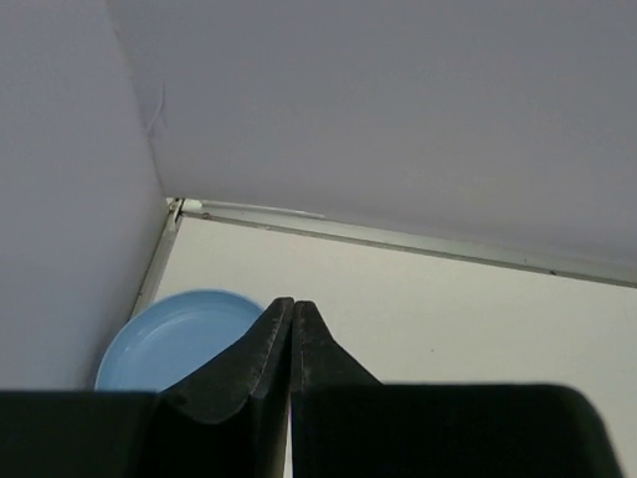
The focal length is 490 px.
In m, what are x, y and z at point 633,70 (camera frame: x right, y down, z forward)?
(0.268, -0.143, 0.415)

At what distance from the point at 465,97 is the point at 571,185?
0.590ft

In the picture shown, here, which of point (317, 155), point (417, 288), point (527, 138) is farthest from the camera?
point (417, 288)

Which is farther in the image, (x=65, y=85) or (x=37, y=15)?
(x=65, y=85)

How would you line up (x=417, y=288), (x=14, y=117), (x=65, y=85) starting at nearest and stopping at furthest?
(x=14, y=117) → (x=65, y=85) → (x=417, y=288)

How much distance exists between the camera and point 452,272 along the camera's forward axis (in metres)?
0.617

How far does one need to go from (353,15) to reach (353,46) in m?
0.030

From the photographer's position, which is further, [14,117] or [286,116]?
[286,116]

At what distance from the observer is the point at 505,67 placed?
1.414 ft

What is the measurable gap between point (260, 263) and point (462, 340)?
26.0 cm

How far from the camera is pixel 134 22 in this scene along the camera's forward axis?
0.448 metres

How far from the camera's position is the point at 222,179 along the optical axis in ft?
2.044

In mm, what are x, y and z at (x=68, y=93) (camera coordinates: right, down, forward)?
(-208, -121, 403)

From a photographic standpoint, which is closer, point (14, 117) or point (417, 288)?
point (14, 117)

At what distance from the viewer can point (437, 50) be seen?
42.6 cm

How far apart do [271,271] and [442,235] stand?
0.762 feet

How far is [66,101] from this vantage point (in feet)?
1.319

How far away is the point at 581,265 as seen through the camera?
2.107ft

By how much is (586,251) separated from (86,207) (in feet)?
1.986

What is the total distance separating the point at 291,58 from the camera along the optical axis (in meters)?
0.455

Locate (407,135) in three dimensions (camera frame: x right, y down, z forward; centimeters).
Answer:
(9.4, -10.8, 51.7)

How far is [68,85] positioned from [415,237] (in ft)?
1.429

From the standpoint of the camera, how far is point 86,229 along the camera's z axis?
463 millimetres
